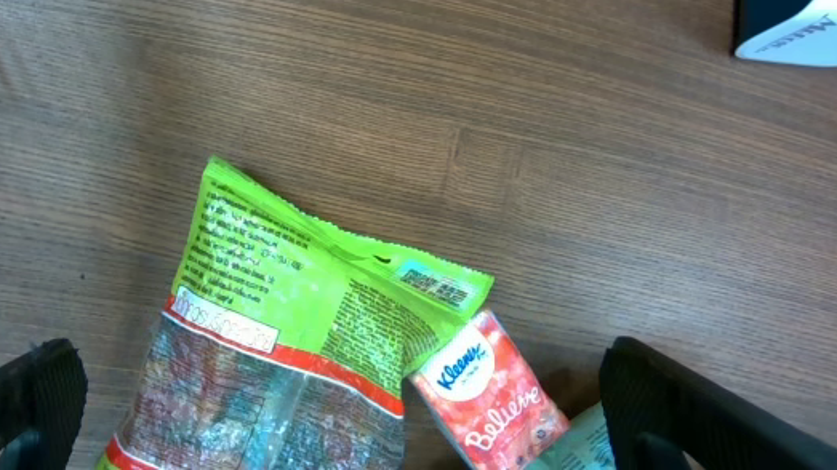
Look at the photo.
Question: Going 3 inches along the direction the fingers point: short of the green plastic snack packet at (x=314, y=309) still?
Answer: yes

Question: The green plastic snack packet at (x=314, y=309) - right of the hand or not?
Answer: no

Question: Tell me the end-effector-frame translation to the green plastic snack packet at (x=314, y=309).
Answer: left by 0.5 inches / down by 2.9 inches / forward by 4.1 inches

